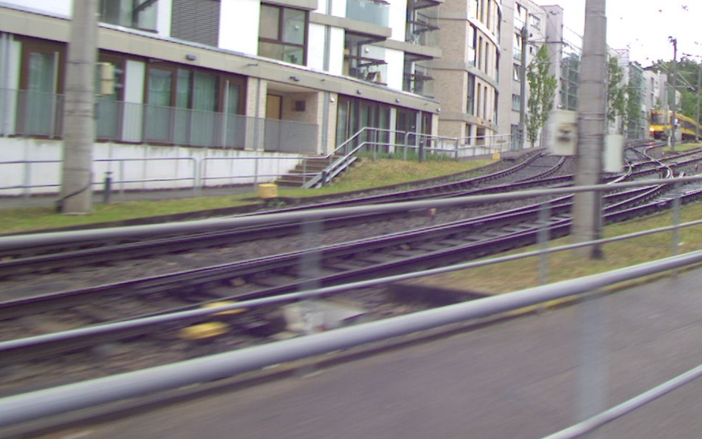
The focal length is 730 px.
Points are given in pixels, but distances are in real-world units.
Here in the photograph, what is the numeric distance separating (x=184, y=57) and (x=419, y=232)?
1358 cm

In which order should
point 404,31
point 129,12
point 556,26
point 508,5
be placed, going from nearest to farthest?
point 129,12 < point 404,31 < point 508,5 < point 556,26

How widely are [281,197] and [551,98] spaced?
60.2 meters

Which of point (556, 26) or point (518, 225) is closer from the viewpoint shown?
point (518, 225)

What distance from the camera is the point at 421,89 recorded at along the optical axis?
36.9 m

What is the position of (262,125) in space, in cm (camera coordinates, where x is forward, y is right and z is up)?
(2535, -296, 310)

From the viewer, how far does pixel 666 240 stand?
8.84 metres

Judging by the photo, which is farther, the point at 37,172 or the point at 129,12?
the point at 129,12

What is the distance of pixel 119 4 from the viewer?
77.6 ft

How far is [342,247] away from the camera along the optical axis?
9917 mm

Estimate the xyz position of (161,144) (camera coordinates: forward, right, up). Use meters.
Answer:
(20.89, -5.16, 2.02)

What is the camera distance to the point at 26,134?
16668mm

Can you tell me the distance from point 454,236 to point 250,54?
14953 millimetres

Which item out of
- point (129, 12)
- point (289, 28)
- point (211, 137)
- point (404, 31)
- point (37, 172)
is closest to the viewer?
point (37, 172)

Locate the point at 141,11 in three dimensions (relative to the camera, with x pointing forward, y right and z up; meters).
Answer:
(23.88, -6.66, 6.43)

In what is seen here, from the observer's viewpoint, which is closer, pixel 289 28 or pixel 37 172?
pixel 37 172

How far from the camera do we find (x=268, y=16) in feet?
96.6

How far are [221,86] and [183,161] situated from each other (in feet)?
15.3

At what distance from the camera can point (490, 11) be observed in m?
46.4

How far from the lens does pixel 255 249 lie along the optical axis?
1062 cm

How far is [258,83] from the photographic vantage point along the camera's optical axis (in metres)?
25.1

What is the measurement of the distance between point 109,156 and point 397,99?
17.2 meters

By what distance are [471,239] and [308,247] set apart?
107 inches
